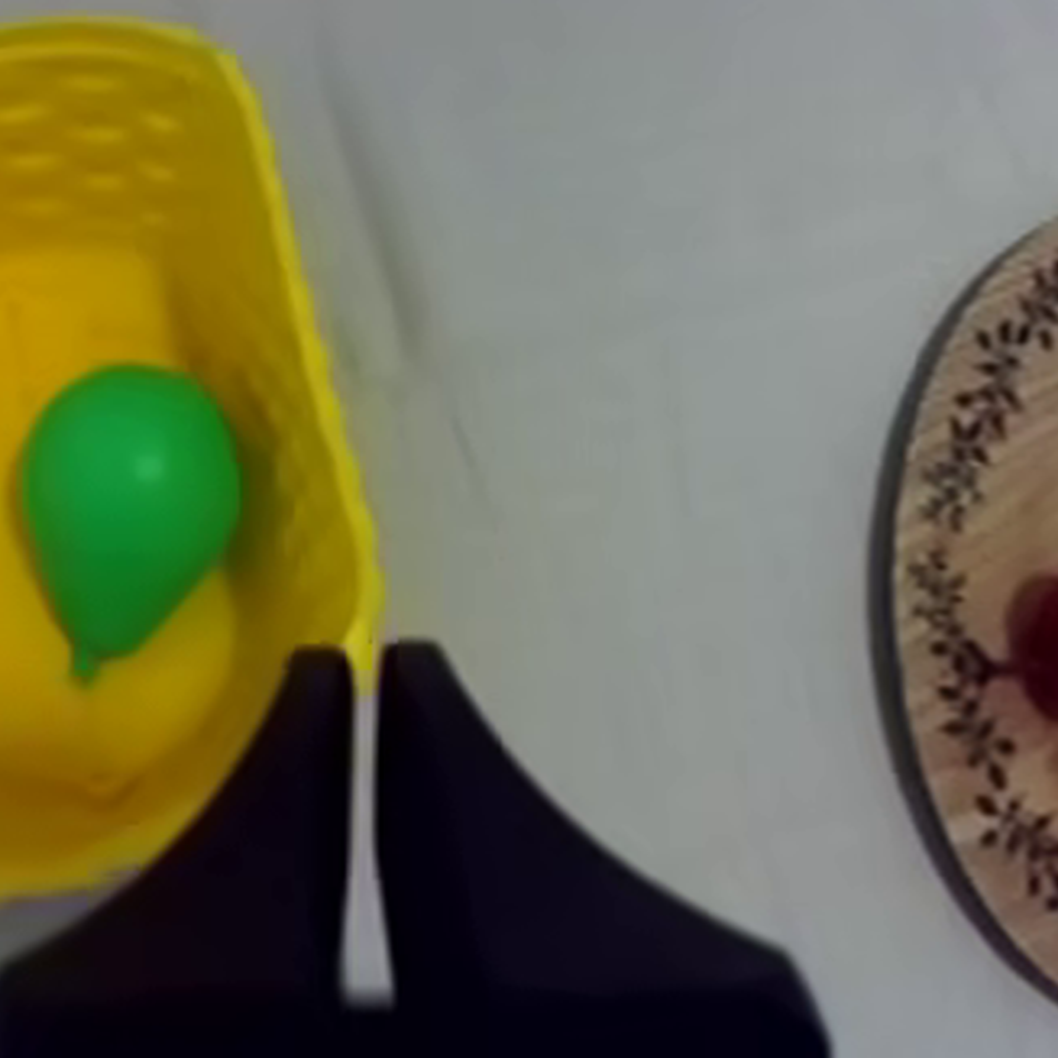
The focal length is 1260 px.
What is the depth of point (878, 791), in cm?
36.3
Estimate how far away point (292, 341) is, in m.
0.30
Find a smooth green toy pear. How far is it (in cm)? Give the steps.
Pixel: (131, 467)
Opposite edges: (91, 372), (170, 609)
Span in pixels = sqrt((170 - 91)^2 + (609 - 372)^2) = 250 px
True span: about 7.1 cm
Depth = focal length * true span / span in pixels = 1260 * 7.1 / 250 = 35.8 cm
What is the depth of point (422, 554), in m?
0.40
